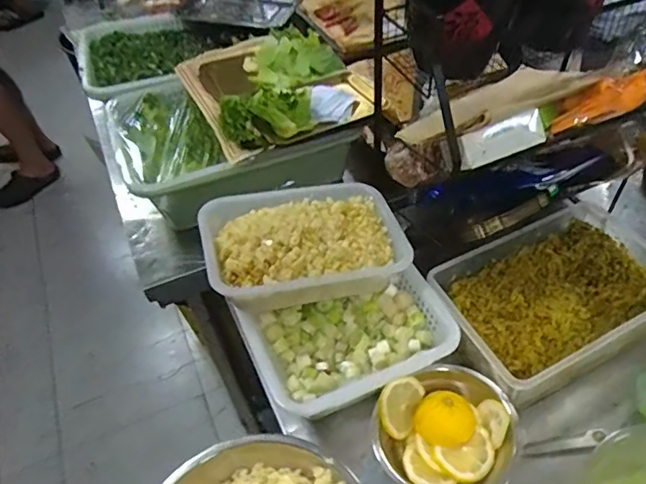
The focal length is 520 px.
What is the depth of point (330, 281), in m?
0.648
